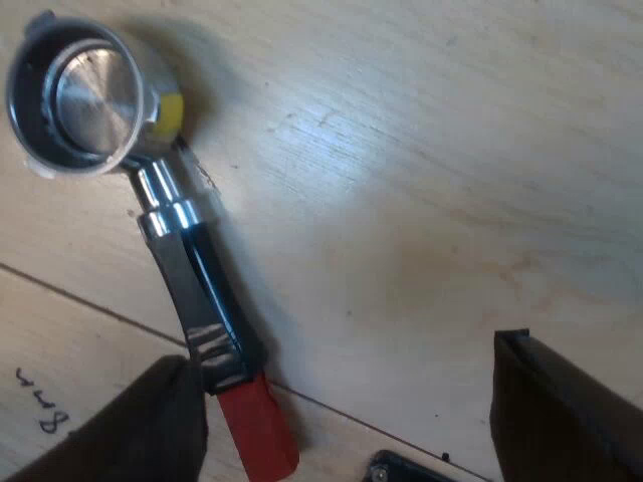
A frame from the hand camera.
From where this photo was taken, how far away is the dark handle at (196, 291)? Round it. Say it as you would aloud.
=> Twenty-five centimetres
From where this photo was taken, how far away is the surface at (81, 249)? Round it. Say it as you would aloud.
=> Twenty-eight centimetres
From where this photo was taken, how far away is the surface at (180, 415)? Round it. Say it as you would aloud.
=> Ten centimetres
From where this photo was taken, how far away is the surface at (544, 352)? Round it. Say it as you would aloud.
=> Ten centimetres
